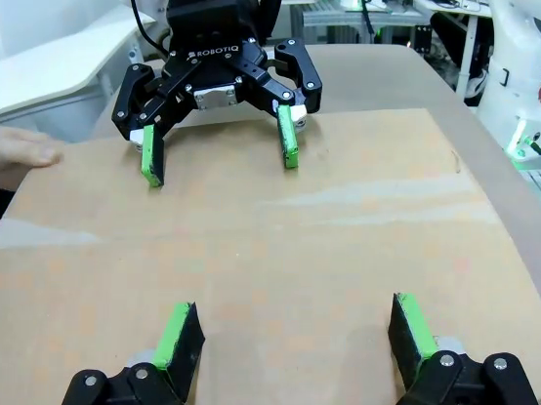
- Say which is more distant from the camera: point (168, 214) or point (135, 173).
(A) point (168, 214) (B) point (135, 173)
- (B)
- Which is closest to the camera between point (225, 210) and point (338, 399)?
(A) point (338, 399) (B) point (225, 210)
- (A)
- In this picture, how far from the camera is point (423, 125)?
(A) 24.5 cm (B) 16.0 cm
- (A)
- Report the depth value at point (459, 3).
(A) 48.8 cm (B) 143.3 cm (C) 83.6 cm (D) 28.4 cm
- (B)
- Need depth of point (502, 162) from the camera.
(A) 38.9 cm (B) 26.2 cm
- (A)
- Point (459, 3) is how far from point (135, 173)?
(A) 189.1 cm (B) 93.0 cm (C) 45.8 cm (D) 384.4 cm
- (A)
- Measure the straight-line distance from point (338, 399) to point (423, 125).
(A) 20.4 cm (B) 13.1 cm (C) 8.3 cm
- (A)
